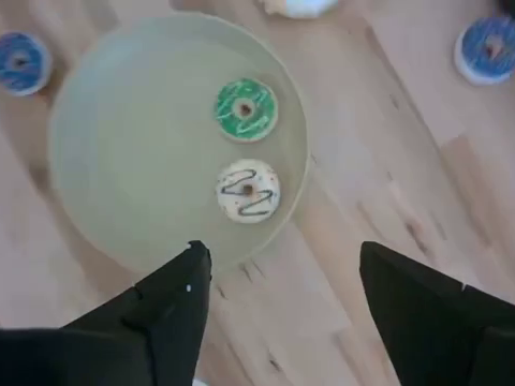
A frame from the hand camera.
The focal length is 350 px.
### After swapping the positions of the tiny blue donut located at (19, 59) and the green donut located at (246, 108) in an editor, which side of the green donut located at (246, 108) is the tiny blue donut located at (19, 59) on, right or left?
Right.

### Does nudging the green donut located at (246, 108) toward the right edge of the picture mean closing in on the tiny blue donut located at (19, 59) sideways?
No.

